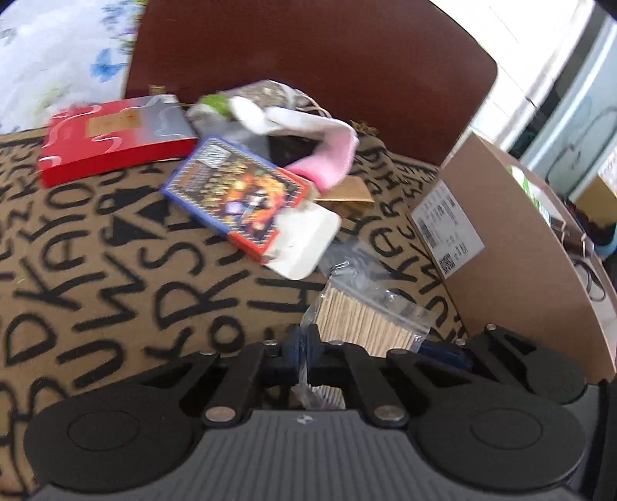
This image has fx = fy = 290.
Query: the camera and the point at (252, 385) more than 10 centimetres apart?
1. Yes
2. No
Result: 2.
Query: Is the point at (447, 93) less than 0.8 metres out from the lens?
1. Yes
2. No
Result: 1.
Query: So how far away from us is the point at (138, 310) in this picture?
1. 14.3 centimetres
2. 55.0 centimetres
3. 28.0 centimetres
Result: 1.
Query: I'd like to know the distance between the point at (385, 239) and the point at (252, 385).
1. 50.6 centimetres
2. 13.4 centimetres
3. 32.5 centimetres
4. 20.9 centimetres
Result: 4.
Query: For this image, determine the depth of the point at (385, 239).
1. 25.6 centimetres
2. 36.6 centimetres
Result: 1.
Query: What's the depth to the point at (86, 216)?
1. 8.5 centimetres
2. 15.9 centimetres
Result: 2.
